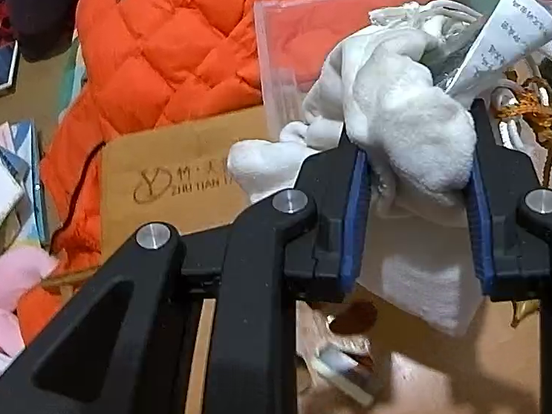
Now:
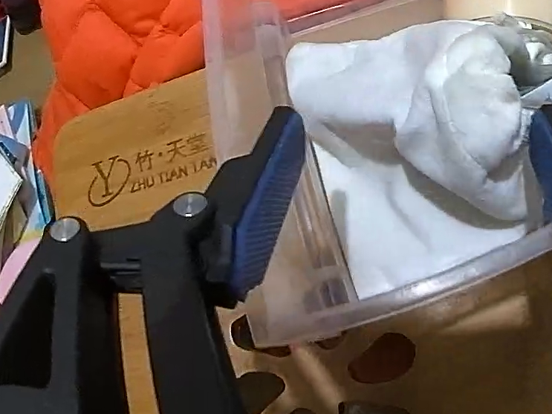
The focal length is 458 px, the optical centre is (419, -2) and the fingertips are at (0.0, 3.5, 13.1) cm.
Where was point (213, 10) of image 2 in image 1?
[268, 72]
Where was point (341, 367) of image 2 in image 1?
[324, 323]
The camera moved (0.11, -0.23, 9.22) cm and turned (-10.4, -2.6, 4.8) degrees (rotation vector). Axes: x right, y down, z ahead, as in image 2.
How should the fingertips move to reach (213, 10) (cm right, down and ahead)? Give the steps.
Match in image 1: (268, 72)
Lens distortion: significant, but it mostly cancels in the depth
Without the rotation = (268, 72) rotated by (10.4, 2.6, -4.8) degrees = (296, -1)
Shift in x = 296 - 213 = 83 px
Pixels from centre = 296 - 419 = -123 px
Depth = (focal length * move right - pixels from centre * move ahead) / shift = (458 * 0.11 - (-123) * 9.22) / 83 = (50.38 - (-1134.06)) / 83 = 1184.44 / 83 = 14.3 cm
Right of the camera ~ -6.9 cm
Down from the camera ~ 0.4 cm
Offset = (right, down, depth) - fingertips = (-6.9, 0.4, 14.3) - (0.0, 3.5, 13.1) = (-6.9, -3.1, 1.2) cm
Between the fingers? no
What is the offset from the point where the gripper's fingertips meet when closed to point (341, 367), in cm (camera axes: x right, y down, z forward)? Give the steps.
Match in image 1: (324, 323)
Lens distortion: too large to triangulate
Depth ~ 12.6 cm
Right of the camera ~ -2.9 cm
Down from the camera ~ 13.7 cm
Offset = (right, down, depth) - fingertips = (-2.9, 13.7, 12.6) - (0.0, 3.5, 13.1) = (-2.9, 10.2, -0.5) cm
Between the fingers? no
